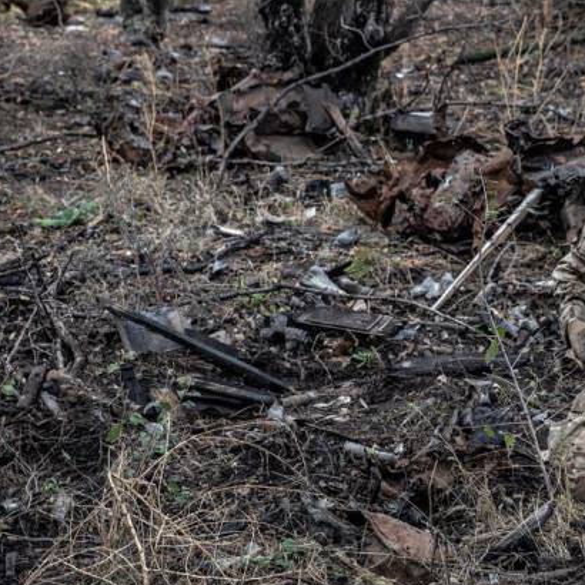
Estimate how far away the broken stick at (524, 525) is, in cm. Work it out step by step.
Endpoints: (485, 559), (555, 505)
Real size ≈ 24.5 cm
Size in pixels = sqrt((555 - 485)^2 + (559 - 505)^2) = 88 px
Focal length ≈ 1150 px
Distance from the camera = focal length * real size / size in pixels = 1150 * 24.5 / 88 = 320.2 cm
